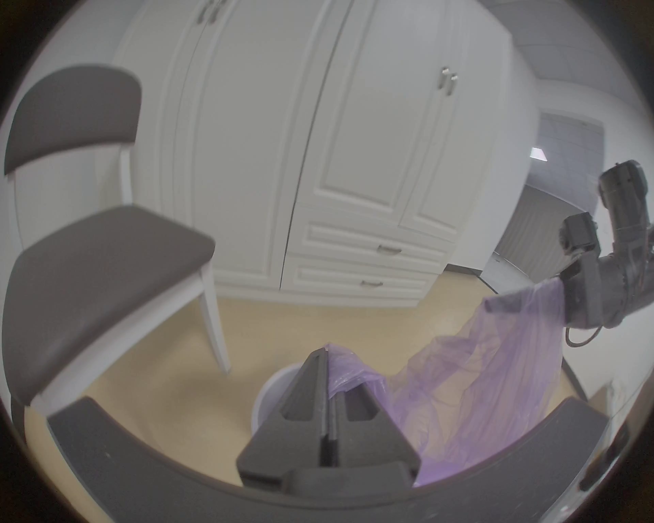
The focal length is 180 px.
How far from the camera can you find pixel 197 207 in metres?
0.474

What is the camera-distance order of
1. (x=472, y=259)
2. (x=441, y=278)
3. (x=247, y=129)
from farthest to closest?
(x=472, y=259)
(x=441, y=278)
(x=247, y=129)

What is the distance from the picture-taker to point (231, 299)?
694 mm

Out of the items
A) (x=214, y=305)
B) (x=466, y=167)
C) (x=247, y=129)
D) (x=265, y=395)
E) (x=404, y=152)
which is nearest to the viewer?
(x=265, y=395)

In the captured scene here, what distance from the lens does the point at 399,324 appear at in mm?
832

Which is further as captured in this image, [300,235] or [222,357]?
[300,235]

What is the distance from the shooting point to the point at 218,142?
15.41 inches

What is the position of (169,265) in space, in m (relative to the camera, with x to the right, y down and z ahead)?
(-0.200, 0.004, 0.179)

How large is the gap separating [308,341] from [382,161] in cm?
68.4

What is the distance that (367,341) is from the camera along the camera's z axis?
70.0 centimetres

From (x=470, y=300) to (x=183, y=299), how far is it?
1.853 metres

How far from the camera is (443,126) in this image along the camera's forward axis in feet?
1.517

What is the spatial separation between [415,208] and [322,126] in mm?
443

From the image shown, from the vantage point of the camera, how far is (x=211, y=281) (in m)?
0.285

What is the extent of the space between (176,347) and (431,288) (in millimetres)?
1547

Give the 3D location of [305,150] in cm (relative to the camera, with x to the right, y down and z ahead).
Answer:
(-6.4, -32.3, 45.8)

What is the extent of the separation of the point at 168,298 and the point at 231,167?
0.412m

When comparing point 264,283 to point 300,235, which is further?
point 264,283

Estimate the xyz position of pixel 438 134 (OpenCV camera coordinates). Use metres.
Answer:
(0.397, -0.455, 0.477)

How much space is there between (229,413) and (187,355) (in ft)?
0.764

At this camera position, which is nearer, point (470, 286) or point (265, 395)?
point (265, 395)

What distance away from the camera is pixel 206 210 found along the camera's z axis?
486mm

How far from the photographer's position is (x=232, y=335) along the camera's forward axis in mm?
556
